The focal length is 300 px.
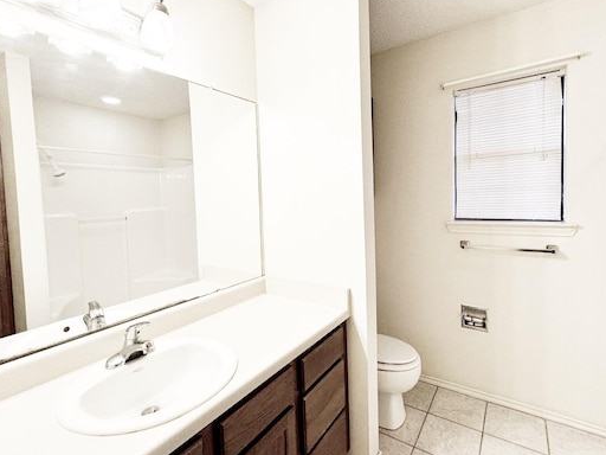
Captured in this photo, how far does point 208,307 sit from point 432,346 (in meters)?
1.61

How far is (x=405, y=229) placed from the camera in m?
2.19

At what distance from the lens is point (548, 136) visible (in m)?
1.67

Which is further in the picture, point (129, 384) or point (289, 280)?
point (289, 280)

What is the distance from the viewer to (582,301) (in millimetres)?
1649

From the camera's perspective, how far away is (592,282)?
1.61 m

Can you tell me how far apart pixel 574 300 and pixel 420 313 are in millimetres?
884

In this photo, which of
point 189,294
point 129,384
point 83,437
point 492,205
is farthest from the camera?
point 492,205

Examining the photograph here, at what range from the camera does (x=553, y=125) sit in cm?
165

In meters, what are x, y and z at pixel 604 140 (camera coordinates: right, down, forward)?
(1.60, -0.46, 1.51)

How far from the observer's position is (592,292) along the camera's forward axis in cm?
162

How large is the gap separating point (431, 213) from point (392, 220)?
28 centimetres

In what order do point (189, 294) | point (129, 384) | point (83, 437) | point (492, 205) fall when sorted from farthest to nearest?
1. point (492, 205)
2. point (189, 294)
3. point (129, 384)
4. point (83, 437)

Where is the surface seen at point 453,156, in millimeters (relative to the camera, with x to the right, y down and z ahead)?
(1011, -475, 1949)

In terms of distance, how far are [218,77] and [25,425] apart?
57.4 inches

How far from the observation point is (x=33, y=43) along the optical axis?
99 cm

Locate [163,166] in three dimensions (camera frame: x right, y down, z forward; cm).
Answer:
(-63, -28, 138)

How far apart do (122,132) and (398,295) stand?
6.57 feet

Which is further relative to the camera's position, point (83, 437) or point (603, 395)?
point (603, 395)

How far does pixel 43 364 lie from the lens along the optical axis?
39.3 inches

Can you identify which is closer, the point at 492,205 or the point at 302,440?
the point at 302,440

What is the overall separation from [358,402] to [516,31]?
2.25 m

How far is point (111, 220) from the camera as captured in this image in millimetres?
1216
